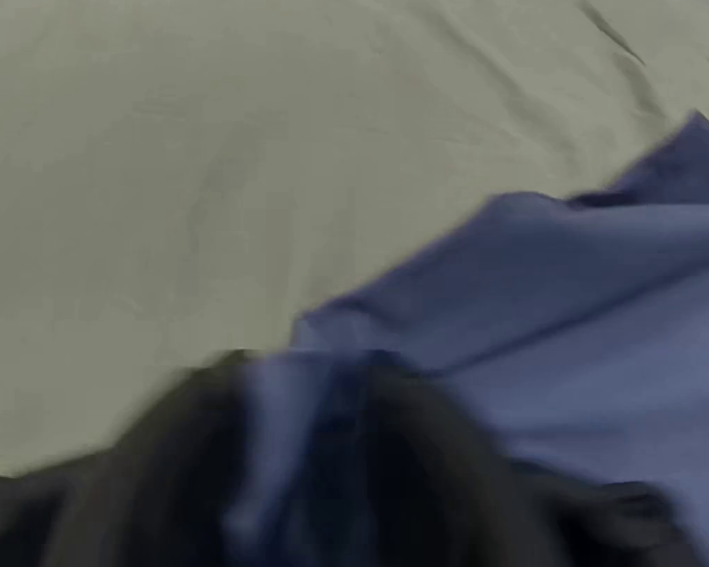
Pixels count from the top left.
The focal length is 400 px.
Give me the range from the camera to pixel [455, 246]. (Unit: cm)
13.9
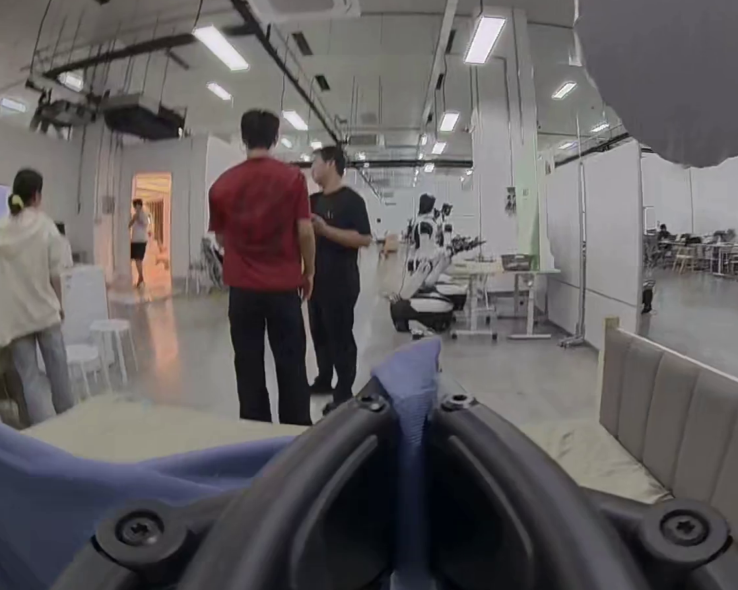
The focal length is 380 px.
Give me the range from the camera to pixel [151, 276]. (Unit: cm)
738.2
